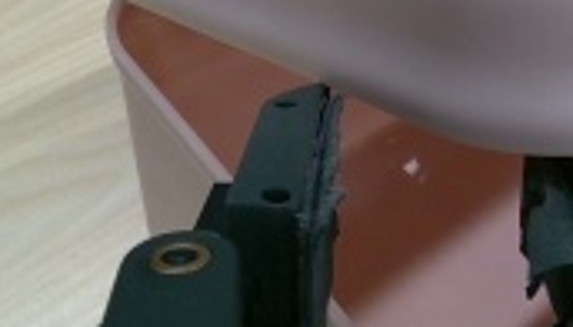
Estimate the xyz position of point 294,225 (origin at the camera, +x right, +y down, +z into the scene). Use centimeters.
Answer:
(0.1, 0.6, 7.6)

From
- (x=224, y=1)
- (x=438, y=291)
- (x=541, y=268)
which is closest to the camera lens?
(x=541, y=268)

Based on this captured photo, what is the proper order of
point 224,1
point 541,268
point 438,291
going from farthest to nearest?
point 438,291
point 224,1
point 541,268

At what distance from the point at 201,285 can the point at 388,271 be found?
232mm

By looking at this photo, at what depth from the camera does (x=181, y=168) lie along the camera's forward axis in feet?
0.560

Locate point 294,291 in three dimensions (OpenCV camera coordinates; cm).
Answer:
(0.1, 1.3, 7.8)

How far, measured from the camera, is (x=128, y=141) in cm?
32.4

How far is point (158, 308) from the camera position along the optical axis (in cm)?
6.5

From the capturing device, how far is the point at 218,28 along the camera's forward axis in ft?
0.438

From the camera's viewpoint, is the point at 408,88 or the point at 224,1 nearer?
the point at 408,88

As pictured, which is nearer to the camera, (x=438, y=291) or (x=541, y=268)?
(x=541, y=268)

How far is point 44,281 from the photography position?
0.283 metres

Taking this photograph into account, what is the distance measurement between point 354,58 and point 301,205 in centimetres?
2.7

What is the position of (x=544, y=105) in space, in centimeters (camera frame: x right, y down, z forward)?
(2.9, -0.7, 7.9)

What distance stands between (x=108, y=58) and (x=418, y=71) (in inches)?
11.34

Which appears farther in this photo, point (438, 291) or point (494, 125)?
point (438, 291)

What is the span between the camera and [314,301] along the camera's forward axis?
0.080 meters

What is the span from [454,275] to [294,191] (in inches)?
9.04

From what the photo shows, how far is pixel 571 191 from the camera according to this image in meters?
0.086

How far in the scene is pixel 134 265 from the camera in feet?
0.233

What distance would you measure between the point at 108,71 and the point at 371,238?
14.8 cm

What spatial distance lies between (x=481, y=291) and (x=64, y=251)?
0.536 feet

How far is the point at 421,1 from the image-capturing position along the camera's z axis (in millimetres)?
83
